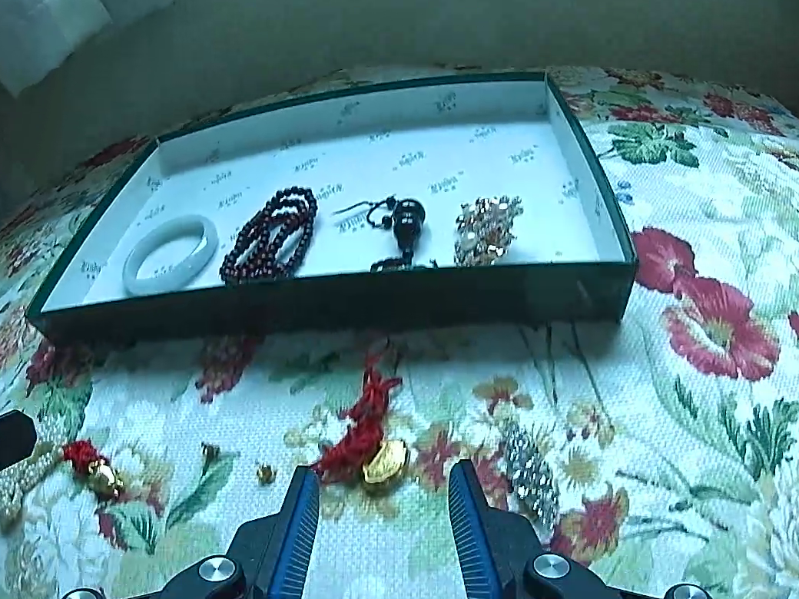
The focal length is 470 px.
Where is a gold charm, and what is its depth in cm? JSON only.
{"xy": [380, 473], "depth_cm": 16.7}
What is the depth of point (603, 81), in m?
0.381
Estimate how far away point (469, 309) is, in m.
0.195
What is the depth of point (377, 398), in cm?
18.2
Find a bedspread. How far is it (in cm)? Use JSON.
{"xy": [777, 435], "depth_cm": 14.1}
